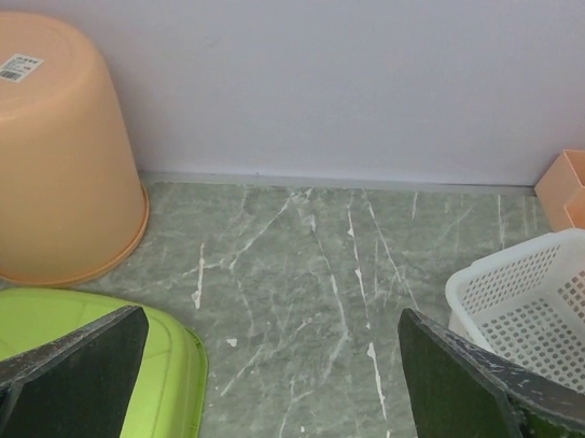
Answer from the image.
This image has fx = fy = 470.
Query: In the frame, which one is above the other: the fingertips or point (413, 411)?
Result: the fingertips
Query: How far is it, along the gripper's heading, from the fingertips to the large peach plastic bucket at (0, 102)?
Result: 29.8 centimetres
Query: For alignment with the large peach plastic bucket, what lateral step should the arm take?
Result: 26.4 centimetres left
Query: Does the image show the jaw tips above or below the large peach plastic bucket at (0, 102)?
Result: below
